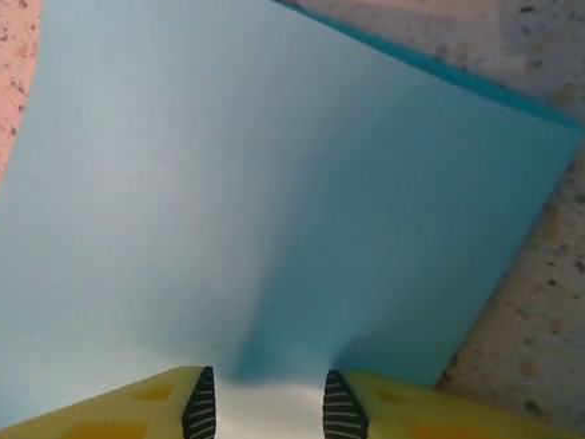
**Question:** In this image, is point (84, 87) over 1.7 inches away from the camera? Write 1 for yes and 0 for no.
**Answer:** 1

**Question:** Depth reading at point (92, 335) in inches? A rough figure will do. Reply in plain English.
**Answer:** Looking through the camera, point (92, 335) is about 5 inches away.

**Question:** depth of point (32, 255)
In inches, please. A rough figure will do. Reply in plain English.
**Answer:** Along the camera's viewing axis, point (32, 255) is 5 inches out.

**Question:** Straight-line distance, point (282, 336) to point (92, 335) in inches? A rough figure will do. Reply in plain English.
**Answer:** Point (282, 336) and point (92, 335) are 2 inches apart.

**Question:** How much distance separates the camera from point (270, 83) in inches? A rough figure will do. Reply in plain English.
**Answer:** Point (270, 83) has a depth from the camera of 3 inches.

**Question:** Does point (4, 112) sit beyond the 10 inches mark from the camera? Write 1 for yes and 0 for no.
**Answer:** 0

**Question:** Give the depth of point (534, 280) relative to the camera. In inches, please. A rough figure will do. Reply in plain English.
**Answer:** The camera sees point (534, 280) at a depth of 3 inches.

